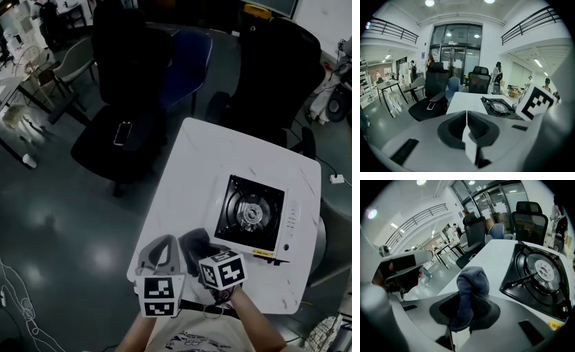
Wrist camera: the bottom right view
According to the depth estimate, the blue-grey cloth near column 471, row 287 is 10 cm from the camera.
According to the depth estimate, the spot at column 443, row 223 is 358 cm from the camera.
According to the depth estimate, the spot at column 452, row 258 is 238 cm from the camera.
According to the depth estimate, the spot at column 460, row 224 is 324 cm from the camera.
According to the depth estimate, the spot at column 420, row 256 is 7 cm from the camera.
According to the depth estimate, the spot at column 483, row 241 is 71 cm from the camera.
